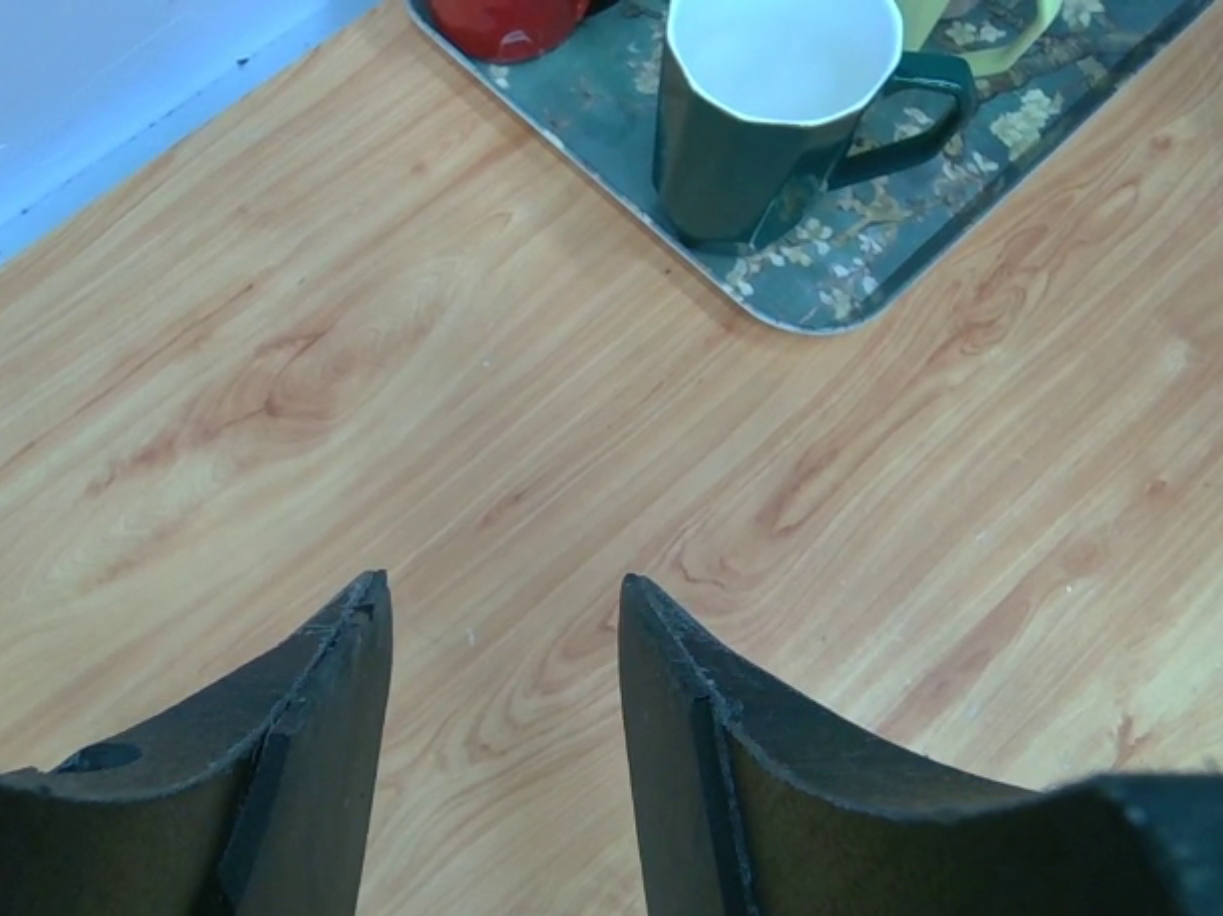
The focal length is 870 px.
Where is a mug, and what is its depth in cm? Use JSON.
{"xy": [774, 65], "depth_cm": 30.4}
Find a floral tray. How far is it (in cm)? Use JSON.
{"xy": [817, 281], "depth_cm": 40.3}
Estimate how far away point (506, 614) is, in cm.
36.7
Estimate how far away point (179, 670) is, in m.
0.36
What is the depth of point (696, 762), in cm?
8.8
